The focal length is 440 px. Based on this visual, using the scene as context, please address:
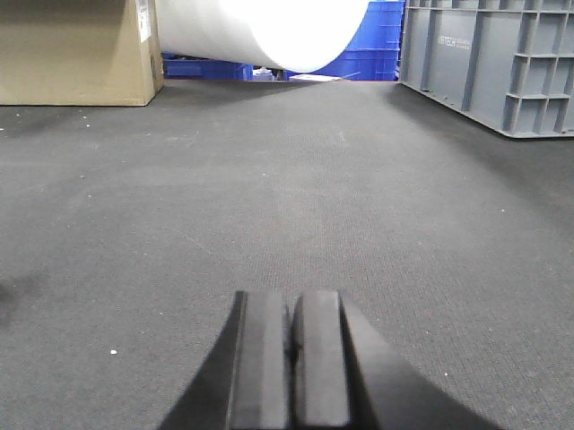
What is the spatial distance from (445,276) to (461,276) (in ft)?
0.045

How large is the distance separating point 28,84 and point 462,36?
89.9cm

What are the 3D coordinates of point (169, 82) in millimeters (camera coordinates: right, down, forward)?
(-334, -335, 1264)

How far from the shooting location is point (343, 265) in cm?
40.3

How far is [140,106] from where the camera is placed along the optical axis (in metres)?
0.985

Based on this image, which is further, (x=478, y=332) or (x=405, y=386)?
(x=478, y=332)

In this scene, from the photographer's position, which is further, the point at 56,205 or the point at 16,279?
the point at 56,205

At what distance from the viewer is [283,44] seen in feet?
3.530

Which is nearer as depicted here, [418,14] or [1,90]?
[1,90]

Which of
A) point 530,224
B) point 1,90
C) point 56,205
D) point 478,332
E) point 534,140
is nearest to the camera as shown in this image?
point 478,332

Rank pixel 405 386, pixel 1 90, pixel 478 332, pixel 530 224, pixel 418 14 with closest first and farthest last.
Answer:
1. pixel 405 386
2. pixel 478 332
3. pixel 530 224
4. pixel 1 90
5. pixel 418 14

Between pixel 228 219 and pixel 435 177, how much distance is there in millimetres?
292

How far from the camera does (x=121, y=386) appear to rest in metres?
0.278

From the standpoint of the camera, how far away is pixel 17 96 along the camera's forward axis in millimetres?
959

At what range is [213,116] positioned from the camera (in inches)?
35.80

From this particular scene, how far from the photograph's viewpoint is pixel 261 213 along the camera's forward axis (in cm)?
50.2

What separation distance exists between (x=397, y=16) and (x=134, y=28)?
939 millimetres

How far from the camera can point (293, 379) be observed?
0.081 metres

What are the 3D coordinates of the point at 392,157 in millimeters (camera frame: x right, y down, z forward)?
(160, -66, 676)

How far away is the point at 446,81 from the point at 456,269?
0.664 metres

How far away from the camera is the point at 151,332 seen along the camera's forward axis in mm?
323

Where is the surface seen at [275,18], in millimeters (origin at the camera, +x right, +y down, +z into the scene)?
(-26, -422, 1031)

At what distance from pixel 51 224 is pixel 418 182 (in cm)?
44.0
